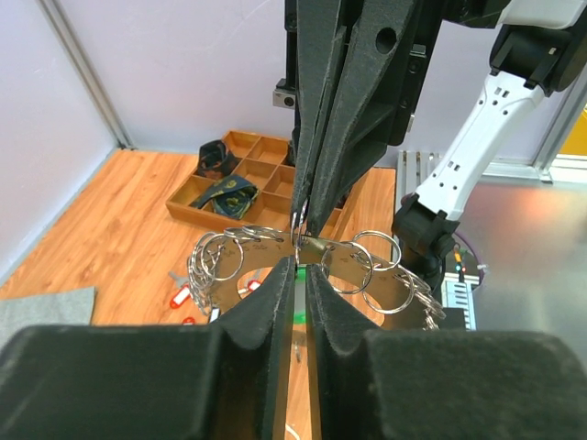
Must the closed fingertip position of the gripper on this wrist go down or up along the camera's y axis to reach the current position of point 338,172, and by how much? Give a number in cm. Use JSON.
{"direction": "up", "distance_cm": 3.9}

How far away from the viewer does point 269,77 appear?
0.754 metres

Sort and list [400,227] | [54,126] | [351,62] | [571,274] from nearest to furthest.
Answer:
[351,62]
[400,227]
[571,274]
[54,126]

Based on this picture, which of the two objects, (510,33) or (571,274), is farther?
(571,274)

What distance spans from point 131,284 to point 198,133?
0.432 metres

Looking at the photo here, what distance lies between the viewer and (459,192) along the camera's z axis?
48.1 centimetres

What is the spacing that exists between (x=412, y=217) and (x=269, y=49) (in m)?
0.447

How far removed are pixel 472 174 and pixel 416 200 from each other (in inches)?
3.21

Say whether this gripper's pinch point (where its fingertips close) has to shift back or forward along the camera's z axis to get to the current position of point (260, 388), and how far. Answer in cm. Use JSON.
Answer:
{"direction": "back", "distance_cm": 9.5}

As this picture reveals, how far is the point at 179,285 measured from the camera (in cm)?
63.6

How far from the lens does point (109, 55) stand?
0.791 m

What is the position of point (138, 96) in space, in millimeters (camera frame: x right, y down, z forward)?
(-390, -307, 860)

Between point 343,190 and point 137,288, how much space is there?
58.1cm

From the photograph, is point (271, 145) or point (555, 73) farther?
point (271, 145)

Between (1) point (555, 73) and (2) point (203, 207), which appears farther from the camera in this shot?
(2) point (203, 207)

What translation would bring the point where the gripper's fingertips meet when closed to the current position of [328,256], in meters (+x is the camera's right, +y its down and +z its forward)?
(0.014, -0.004, 0.007)

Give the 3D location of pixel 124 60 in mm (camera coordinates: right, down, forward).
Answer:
(-393, -365, 796)

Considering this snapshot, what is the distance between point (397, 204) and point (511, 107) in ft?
1.028

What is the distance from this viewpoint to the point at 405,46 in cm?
15.3

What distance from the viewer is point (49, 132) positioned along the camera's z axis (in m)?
0.762

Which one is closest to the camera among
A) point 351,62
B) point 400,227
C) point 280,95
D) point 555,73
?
point 351,62

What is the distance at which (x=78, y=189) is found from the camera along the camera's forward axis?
837 millimetres

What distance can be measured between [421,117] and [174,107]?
0.574 m

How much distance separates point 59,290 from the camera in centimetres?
64.9

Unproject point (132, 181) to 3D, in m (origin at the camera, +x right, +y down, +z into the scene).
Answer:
(-0.393, -0.100, 0.840)

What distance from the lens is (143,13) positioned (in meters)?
0.707

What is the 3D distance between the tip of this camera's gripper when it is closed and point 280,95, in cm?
10.7
